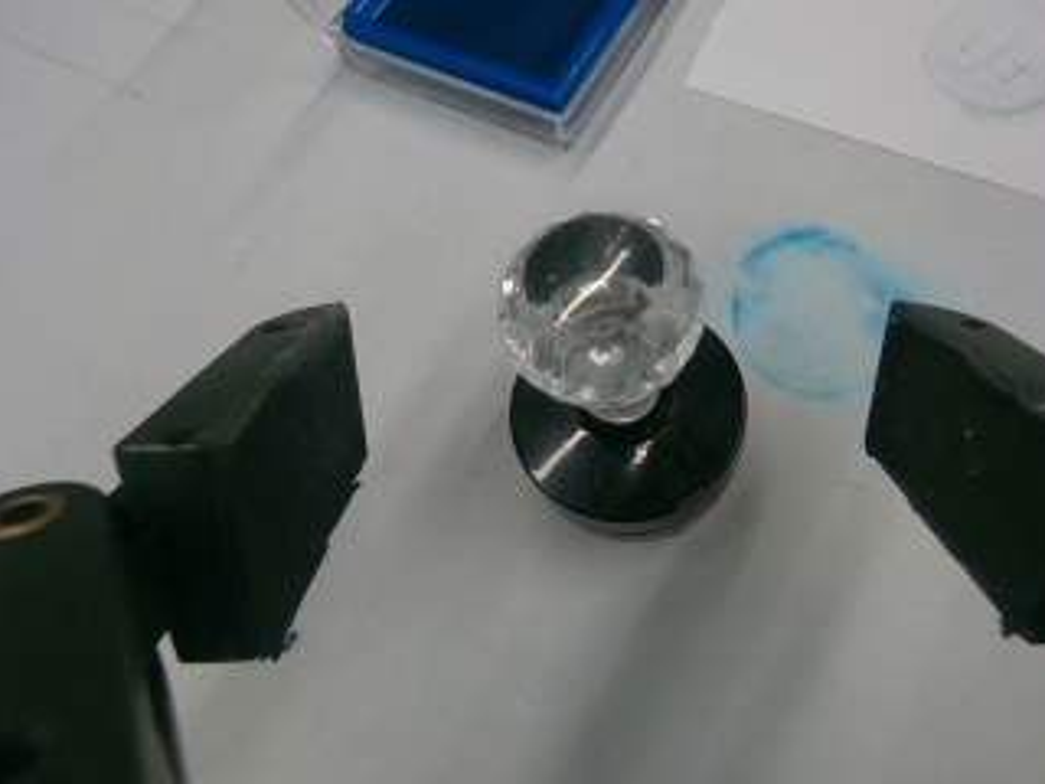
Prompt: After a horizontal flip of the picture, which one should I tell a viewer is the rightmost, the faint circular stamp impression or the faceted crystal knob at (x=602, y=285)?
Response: the faceted crystal knob

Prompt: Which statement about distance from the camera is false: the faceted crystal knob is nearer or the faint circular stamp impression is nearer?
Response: the faint circular stamp impression is nearer

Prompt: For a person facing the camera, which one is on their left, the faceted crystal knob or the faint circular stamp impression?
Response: the faint circular stamp impression

